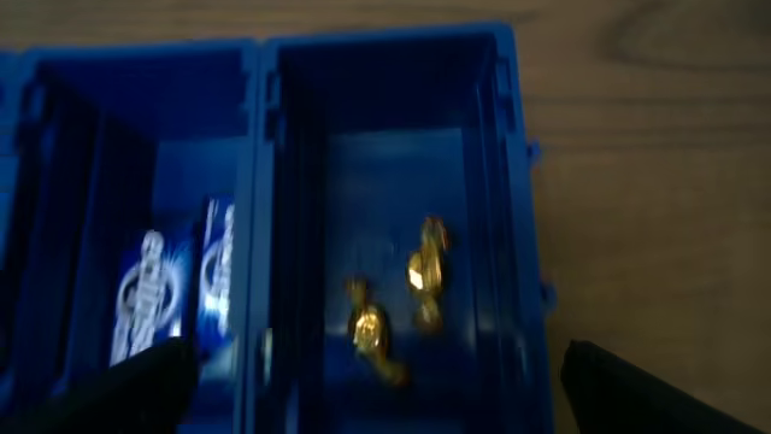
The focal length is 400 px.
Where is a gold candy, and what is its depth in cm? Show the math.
Position in the image: (368, 324)
Edges: (349, 280), (390, 384)
Apparent size = sqrt((390 - 349)^2 + (384 - 280)^2) = 112 px
Real size ≈ 5.6 cm
Depth = focal length * real size / apparent size = 400 * 5.6 / 112 = 20.0 cm
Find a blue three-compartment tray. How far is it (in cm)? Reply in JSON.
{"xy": [352, 128], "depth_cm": 22.2}
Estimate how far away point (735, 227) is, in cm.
21.3
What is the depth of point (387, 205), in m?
0.219
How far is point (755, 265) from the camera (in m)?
0.208
